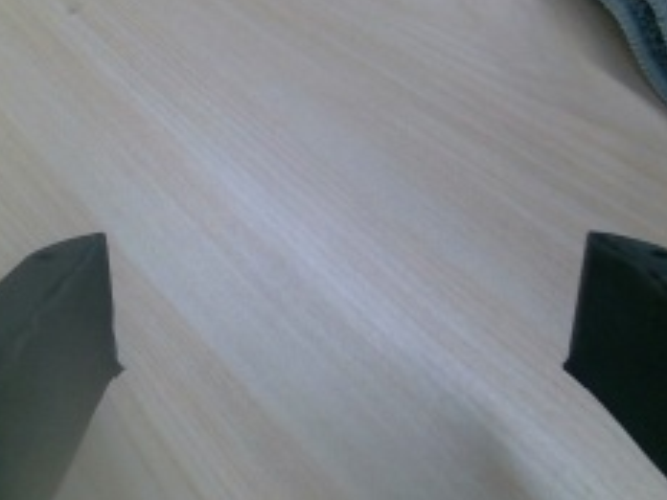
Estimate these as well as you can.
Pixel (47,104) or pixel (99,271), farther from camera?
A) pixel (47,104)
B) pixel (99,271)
A
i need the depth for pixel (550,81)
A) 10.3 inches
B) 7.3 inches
B
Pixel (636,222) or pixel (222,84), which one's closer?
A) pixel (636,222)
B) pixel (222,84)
A
